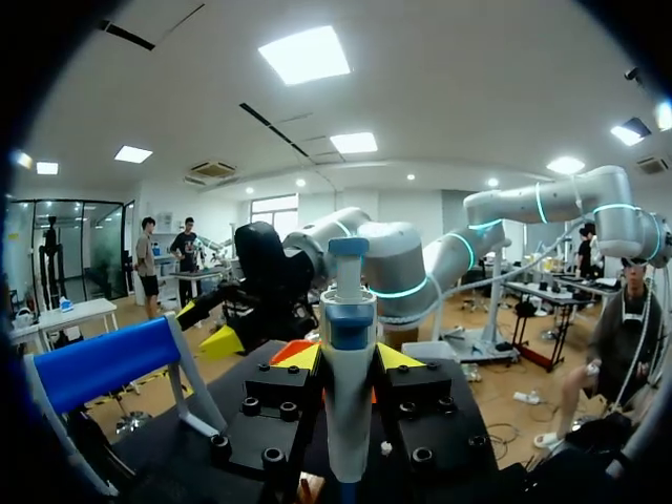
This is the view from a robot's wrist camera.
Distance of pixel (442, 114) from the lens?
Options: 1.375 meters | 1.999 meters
1.999 meters
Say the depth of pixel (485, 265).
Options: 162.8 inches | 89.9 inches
162.8 inches
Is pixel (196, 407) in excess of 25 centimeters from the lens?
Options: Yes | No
Yes
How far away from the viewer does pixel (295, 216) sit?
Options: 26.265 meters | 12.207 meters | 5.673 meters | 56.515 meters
5.673 meters
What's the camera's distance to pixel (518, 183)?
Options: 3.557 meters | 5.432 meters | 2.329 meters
3.557 meters
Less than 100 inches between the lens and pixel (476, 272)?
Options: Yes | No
No
